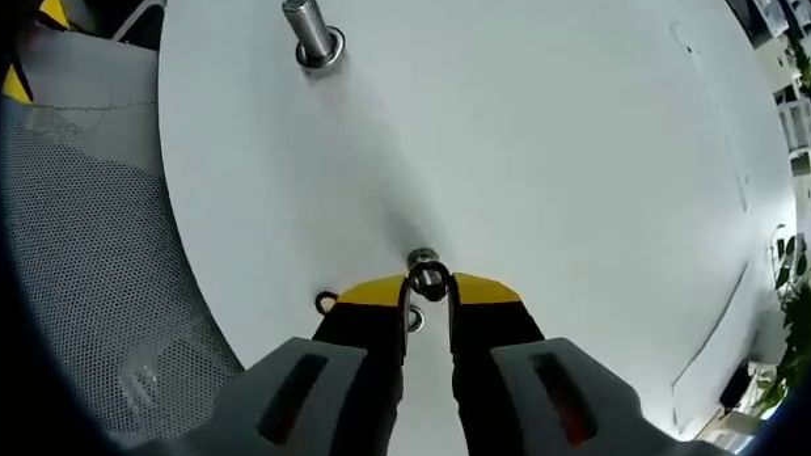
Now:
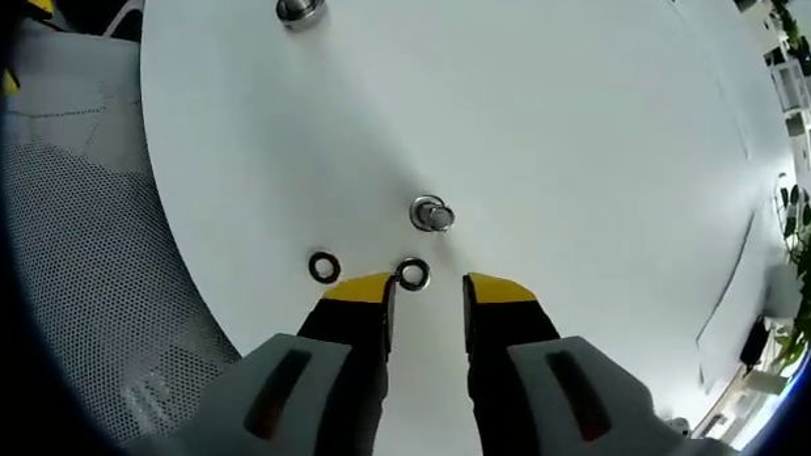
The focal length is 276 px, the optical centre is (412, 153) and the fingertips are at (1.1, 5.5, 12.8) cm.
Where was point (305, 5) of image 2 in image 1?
[326, 53]
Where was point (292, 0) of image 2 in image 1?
[312, 47]
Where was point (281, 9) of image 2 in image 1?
[300, 53]
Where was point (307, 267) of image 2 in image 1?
[312, 302]
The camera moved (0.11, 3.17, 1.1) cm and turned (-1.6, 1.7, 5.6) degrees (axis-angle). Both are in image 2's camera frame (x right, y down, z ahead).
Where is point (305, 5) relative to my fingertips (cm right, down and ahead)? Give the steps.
Same point in image 1: (326, 53)
Lens distortion: too large to triangulate
Estimated depth ≈ 15.1 cm
Right of the camera ≈ -6.9 cm
Down from the camera ≈ -9.7 cm
From the fingertips = (right, down, depth) − fingertips = (-6.9, -9.7, 15.1) − (1.1, 5.5, 12.8) = (-8.0, -15.2, 2.3) cm
Would the fingertips close on that exact spot? no
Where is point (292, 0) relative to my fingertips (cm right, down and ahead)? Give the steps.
Same point in image 1: (312, 47)
Lens distortion: too large to triangulate
Estimated depth ≈ 14.4 cm
Right of the camera ≈ -7.6 cm
Down from the camera ≈ -9.8 cm
From the fingertips = (right, down, depth) − fingertips = (-7.6, -9.8, 14.4) − (1.1, 5.5, 12.8) = (-8.7, -15.3, 1.6) cm
Would the fingertips close on that exact spot? no
